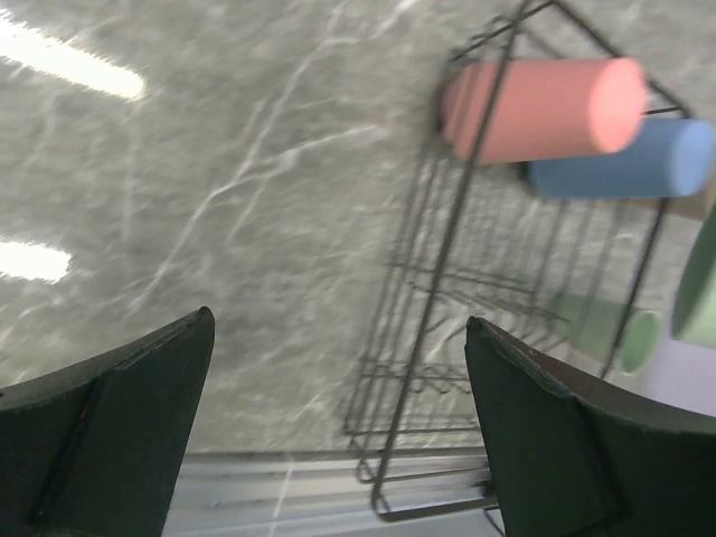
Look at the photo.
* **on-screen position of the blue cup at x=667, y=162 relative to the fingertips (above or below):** above
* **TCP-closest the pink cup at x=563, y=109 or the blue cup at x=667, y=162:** the pink cup
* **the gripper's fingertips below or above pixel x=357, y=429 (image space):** above
